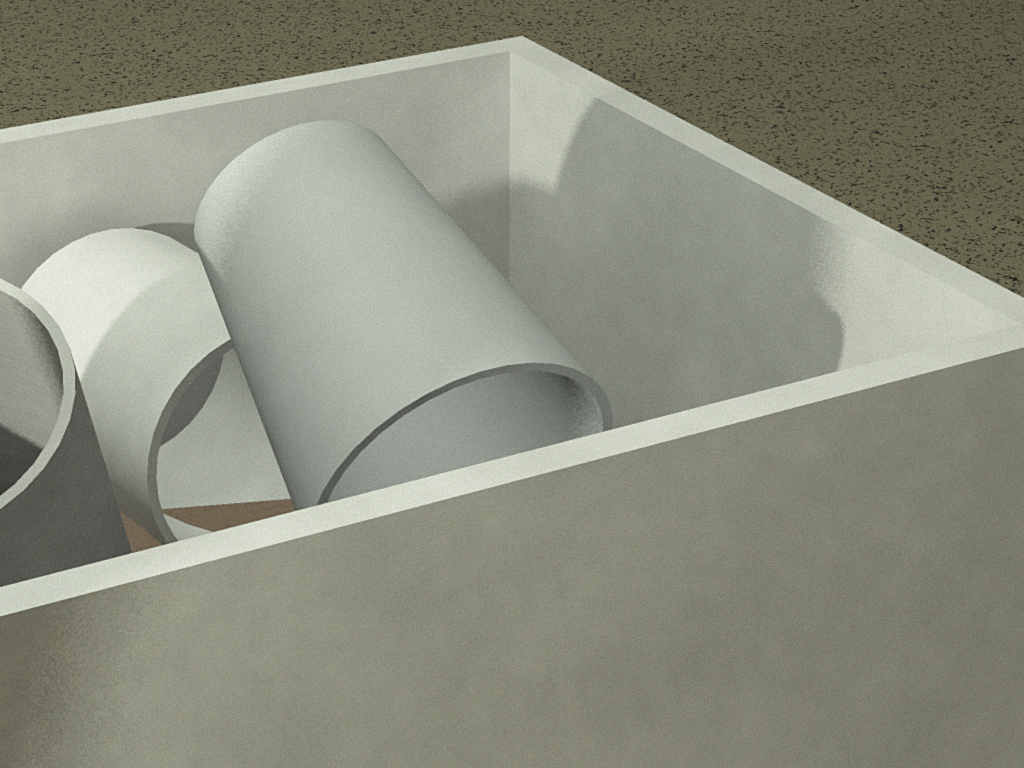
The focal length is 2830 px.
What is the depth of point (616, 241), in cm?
94.9
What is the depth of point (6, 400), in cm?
77.0
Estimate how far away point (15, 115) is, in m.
1.583
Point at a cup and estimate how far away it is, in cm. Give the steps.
Pixel: (376, 321)
Opposite edges: (238, 358), (490, 263)
Span in pixels = sqrt((490 - 238)^2 + (358 - 263)^2) = 269 px
Actual span: about 7.4 cm
Depth = focal length * actual span / span in pixels = 2830 * 7.4 / 269 = 77.9 cm
